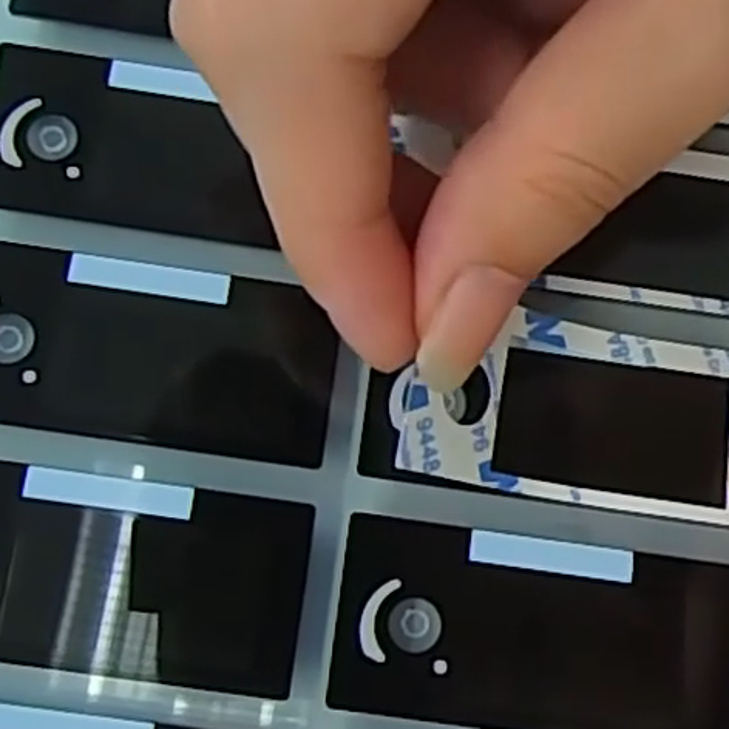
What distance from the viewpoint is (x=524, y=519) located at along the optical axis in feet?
0.491

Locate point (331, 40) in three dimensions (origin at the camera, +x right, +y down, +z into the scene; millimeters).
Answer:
(-3, -34, 106)

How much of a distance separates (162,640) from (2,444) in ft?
0.121

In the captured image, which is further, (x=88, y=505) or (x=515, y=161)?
(x=88, y=505)

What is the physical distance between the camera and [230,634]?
0.143m

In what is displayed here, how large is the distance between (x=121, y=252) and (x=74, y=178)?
0.047 ft

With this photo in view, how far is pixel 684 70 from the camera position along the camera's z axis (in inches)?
4.49

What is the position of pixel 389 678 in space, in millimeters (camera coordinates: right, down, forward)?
(4, 44, 142)

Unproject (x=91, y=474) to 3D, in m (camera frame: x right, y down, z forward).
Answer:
(-0.040, 0.016, 0.146)

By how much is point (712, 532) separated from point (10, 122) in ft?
0.407

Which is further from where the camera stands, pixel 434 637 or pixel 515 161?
pixel 434 637

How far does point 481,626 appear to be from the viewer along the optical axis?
0.478 feet

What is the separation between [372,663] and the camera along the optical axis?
143mm

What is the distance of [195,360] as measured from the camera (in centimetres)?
15.2

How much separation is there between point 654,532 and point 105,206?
0.097 metres

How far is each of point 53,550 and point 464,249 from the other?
0.236 feet

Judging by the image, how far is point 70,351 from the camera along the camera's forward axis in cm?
15.0

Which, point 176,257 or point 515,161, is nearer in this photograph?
point 515,161

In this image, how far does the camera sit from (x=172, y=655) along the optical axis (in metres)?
0.141

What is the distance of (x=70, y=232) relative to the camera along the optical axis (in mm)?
155
